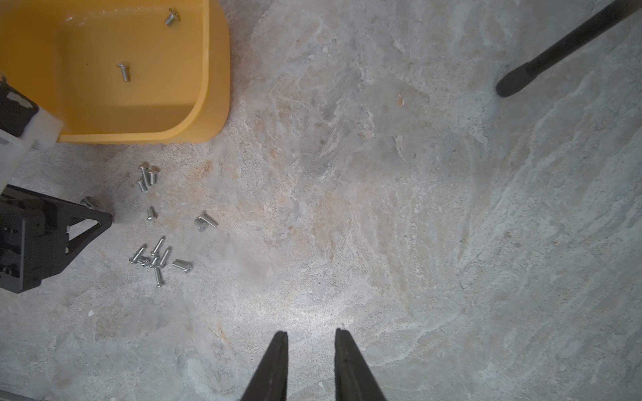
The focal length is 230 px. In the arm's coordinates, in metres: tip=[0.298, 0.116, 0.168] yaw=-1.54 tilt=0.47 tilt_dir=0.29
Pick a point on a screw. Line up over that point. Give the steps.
Screw: at (175, 17)
Going straight down, the gripper lands at: (330, 259)
Error right in the image ≈ -0.171 m
Error up in the image ≈ 0.248 m
Image right, in the arm's axes = (cos(yaw), sin(yaw)) = (cos(-1.54), sin(-1.54)) = (0.031, -1.000)
Image up, in the arm's axes = (-sin(yaw), cos(yaw)) = (1.000, 0.031)
Move = error right × image right + error up × image up = -0.171 × (0.031, -1.000) + 0.248 × (1.000, 0.031) = (0.243, 0.179) m
New position = tip + move = (0.298, 0.116) + (0.243, 0.179) = (0.541, 0.295) m
Distance to move = √(0.243² + 0.179²) = 0.302 m
Already lined up (within 0.02 m)? 0.302 ≥ 0.02, so no
